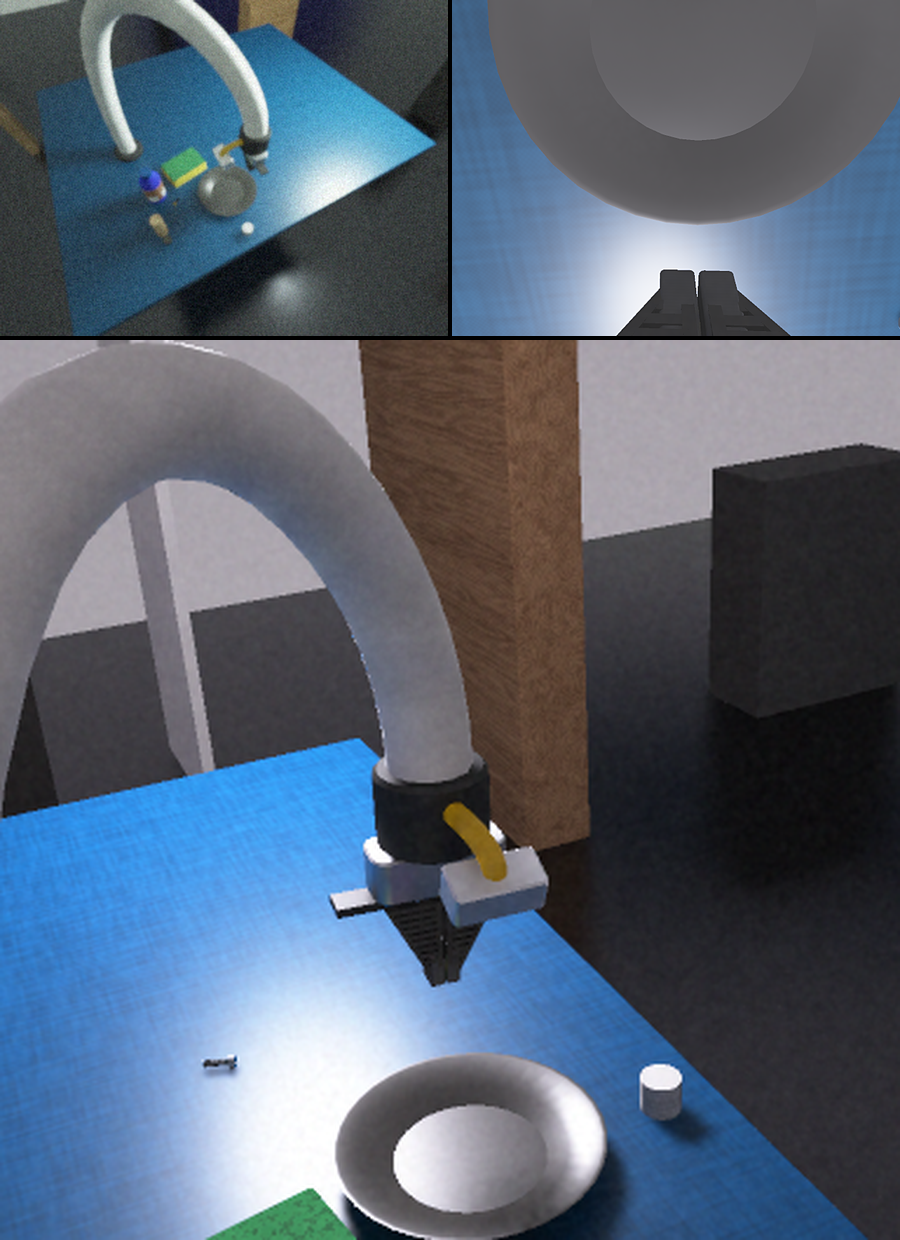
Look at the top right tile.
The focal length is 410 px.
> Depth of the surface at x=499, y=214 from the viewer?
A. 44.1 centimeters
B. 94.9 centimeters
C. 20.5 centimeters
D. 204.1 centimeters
C.
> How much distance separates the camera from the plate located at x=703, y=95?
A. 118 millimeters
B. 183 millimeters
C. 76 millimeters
B.
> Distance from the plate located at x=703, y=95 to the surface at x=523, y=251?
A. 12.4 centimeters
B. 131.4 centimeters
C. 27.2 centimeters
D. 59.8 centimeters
A.
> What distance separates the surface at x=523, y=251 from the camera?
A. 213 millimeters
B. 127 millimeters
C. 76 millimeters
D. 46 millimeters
A.
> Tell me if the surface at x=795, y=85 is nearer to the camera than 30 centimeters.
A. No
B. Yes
B.
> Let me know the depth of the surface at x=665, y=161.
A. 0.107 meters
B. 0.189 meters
B.
